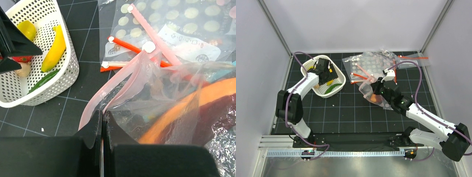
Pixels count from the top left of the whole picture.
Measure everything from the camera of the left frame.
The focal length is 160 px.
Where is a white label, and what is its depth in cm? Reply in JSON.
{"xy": [183, 39], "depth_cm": 34.5}
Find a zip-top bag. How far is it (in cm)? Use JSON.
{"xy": [166, 86], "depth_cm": 32.8}
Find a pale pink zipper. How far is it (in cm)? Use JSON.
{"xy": [111, 83], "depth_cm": 16.7}
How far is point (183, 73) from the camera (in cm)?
32.0
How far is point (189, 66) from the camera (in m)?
0.317
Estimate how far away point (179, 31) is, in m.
0.356
